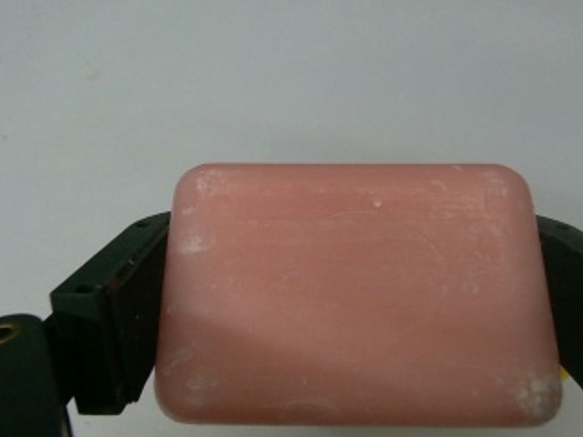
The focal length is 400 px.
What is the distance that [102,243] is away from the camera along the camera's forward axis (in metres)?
0.224

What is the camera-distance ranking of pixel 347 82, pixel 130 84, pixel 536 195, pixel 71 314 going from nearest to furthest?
pixel 71 314, pixel 536 195, pixel 347 82, pixel 130 84

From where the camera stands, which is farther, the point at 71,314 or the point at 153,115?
the point at 153,115

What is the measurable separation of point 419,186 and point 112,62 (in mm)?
274

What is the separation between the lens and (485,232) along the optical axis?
75mm

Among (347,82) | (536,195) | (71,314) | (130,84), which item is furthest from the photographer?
(130,84)

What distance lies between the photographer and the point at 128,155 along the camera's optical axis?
24.6 cm

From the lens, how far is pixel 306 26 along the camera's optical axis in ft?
0.863

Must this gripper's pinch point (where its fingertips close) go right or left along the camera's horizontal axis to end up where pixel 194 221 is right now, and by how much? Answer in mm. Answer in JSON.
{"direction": "left", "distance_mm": 34}

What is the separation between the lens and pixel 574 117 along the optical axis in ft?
0.665

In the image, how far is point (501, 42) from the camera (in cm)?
23.0

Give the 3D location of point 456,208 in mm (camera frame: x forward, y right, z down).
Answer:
(77, 33, -2)

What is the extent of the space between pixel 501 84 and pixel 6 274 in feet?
0.980

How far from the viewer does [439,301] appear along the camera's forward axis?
0.072 metres

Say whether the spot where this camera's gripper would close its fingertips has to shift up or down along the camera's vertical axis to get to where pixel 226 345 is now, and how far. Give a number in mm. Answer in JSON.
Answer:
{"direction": "down", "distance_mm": 17}

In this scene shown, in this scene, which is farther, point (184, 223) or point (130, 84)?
point (130, 84)

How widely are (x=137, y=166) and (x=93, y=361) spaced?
7.58 inches

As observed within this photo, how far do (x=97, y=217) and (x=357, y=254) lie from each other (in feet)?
0.654

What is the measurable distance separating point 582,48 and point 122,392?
27.8 centimetres

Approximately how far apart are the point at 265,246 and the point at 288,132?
164 mm

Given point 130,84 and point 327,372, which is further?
point 130,84

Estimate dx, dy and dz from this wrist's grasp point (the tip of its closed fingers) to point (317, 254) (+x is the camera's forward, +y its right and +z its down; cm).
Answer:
(-3.5, -1.0, 0.0)

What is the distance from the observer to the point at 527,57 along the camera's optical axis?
22.2 cm

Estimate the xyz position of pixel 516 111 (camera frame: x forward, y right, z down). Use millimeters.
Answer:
(210, 124, -59)

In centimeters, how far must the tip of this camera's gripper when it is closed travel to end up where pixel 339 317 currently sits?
4.1

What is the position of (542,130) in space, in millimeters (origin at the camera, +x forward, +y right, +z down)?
(203, 134, -47)

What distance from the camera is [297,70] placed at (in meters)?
0.250
